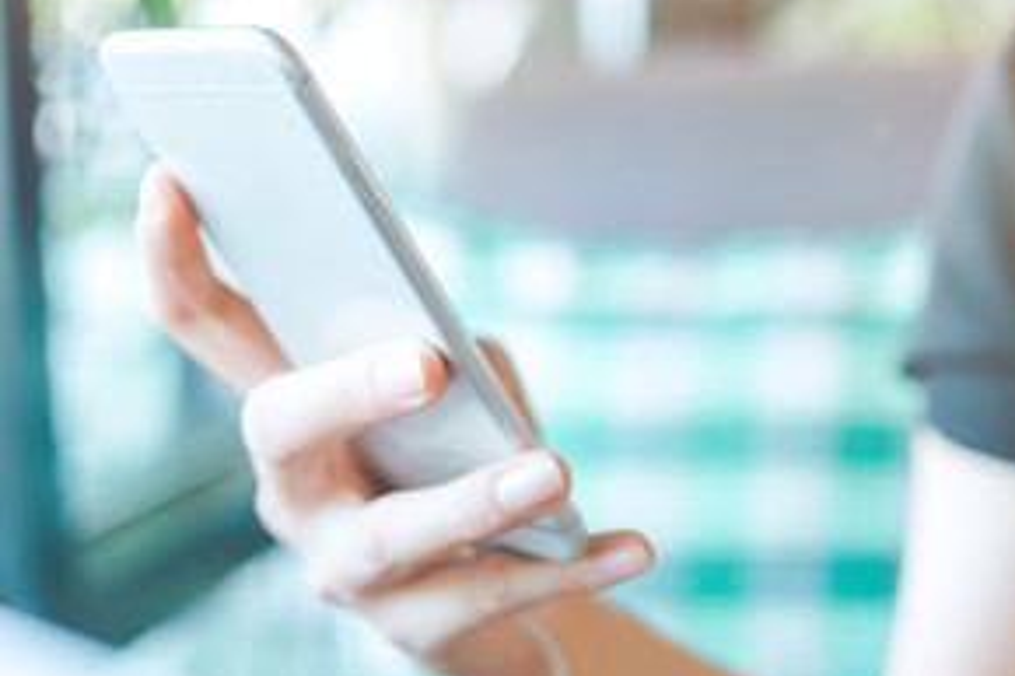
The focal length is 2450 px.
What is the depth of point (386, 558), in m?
0.531
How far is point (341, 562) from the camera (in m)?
0.539
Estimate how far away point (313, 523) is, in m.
0.545
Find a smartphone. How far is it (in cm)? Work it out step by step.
Location: (320, 239)
Endpoints: (159, 36), (558, 555)
Size in the image = sqrt((558 - 159)^2 + (555 - 36)^2) = 655 px
Actual size ≈ 13.3 cm
Depth = focal length * actual size / size in the image = 2450 * 13.3 / 655 = 49.7 cm
